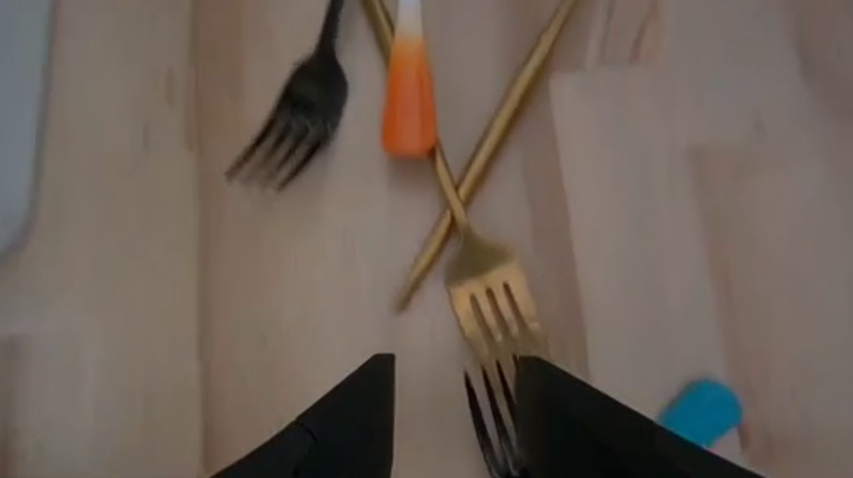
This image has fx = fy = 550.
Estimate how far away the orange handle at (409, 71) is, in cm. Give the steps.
True size ≈ 1.5 cm
Endpoints: (388, 71), (430, 71)
Size in pixels = 430 - 388 = 42 px
Distance from the camera = focal length * true size / size in pixels = 550 * 1.5 / 42 = 19.6 cm
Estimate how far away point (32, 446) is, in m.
0.198
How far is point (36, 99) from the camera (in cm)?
21.7
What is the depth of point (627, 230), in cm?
19.5
